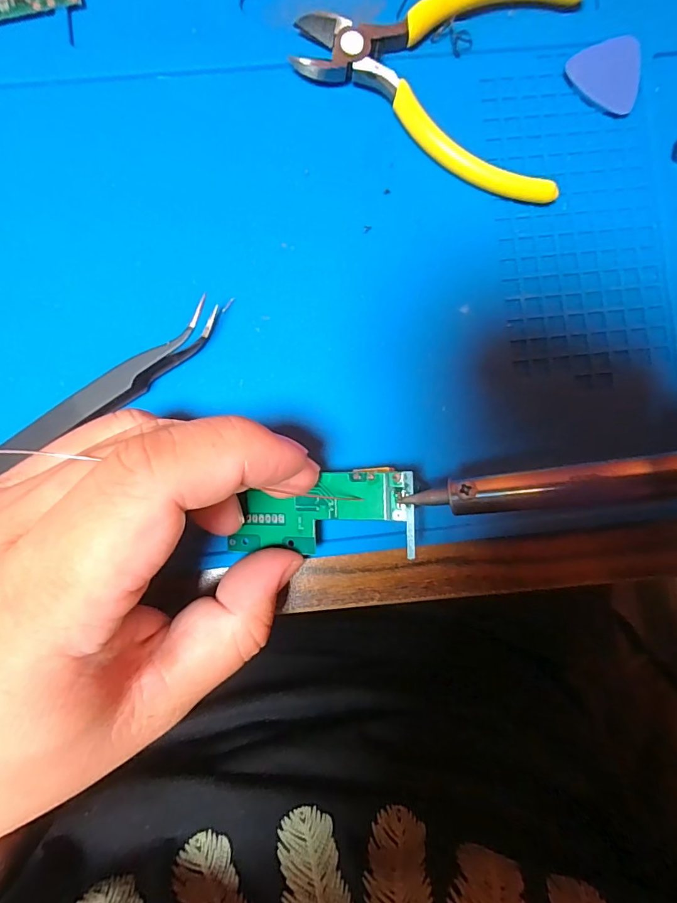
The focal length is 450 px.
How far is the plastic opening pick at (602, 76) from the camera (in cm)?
17.6
